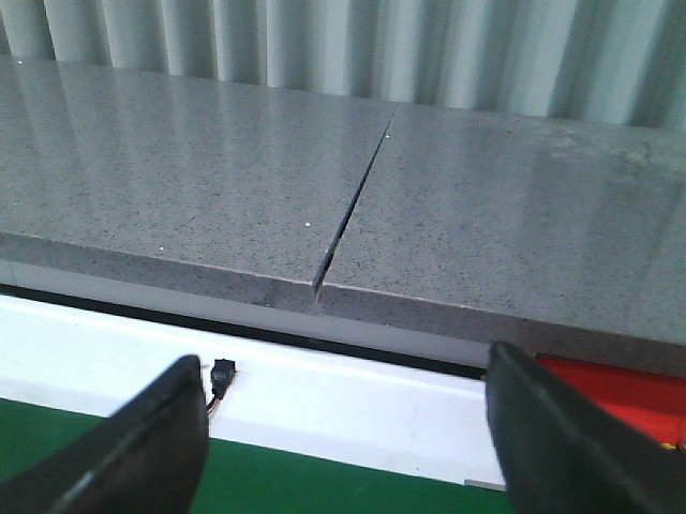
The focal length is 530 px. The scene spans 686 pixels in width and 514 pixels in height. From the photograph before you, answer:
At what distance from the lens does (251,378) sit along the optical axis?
1.735 ft

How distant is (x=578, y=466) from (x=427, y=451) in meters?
0.424

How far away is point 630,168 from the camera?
802 mm

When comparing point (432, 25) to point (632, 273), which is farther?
point (432, 25)

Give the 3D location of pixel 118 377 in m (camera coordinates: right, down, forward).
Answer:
(-0.218, 0.131, 0.523)

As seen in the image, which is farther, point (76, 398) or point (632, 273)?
point (632, 273)

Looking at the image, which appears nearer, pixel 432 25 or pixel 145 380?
pixel 145 380

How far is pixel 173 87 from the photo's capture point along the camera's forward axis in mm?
1025

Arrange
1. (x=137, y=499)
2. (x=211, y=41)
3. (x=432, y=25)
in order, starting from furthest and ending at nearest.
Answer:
(x=211, y=41), (x=432, y=25), (x=137, y=499)

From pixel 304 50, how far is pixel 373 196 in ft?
1.639

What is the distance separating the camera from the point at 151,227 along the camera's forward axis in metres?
0.581

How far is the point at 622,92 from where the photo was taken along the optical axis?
0.948 m

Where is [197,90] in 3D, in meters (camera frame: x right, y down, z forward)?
(-0.271, -0.295, 1.014)

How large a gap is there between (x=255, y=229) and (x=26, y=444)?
0.295 metres

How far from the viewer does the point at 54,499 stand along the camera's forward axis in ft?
0.212

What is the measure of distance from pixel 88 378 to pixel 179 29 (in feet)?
2.595

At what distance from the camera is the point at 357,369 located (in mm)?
547

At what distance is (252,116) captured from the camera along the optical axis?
909 mm

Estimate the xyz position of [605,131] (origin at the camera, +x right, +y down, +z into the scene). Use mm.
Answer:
(472, -202, 947)

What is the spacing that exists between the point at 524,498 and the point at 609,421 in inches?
1.02

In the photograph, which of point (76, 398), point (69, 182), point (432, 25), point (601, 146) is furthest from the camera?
point (432, 25)

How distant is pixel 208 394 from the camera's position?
50.9cm

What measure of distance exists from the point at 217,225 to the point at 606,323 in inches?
15.93
